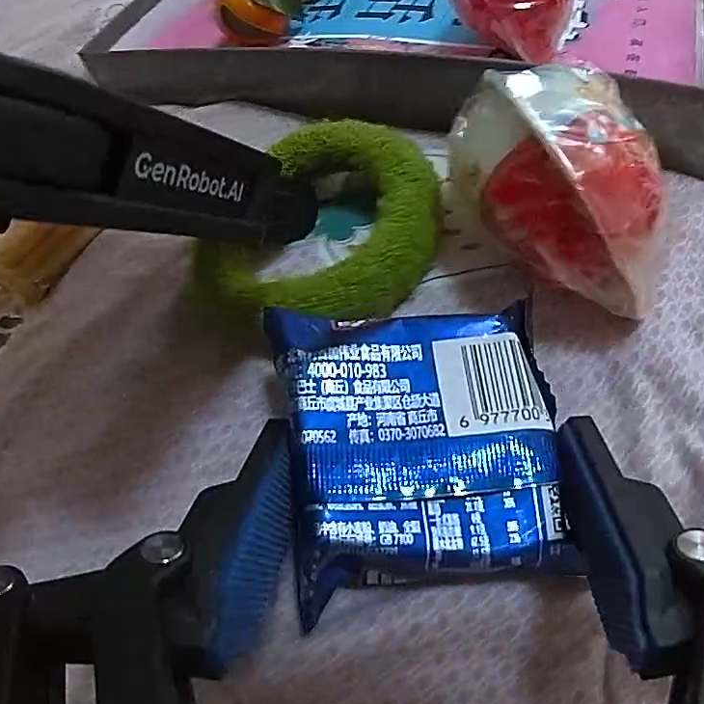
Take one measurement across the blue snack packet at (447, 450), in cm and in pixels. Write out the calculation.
Actual size ≈ 4.9 cm
Edge pixels: (295, 469), (554, 437)
Size in pixels = √((554 - 295)² + (469 - 437)²) = 261 px
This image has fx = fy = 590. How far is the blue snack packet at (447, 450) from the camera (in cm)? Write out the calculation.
Distance from the camera = focal length × actual size / size in pixels = 590 × 4.9 / 261 = 11.1 cm
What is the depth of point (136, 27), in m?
0.284
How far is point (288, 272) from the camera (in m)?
0.170
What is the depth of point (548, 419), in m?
0.112
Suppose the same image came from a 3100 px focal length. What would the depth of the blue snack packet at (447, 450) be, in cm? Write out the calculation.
Distance from the camera = focal length × actual size / size in pixels = 3100 × 4.9 / 261 = 58.2 cm
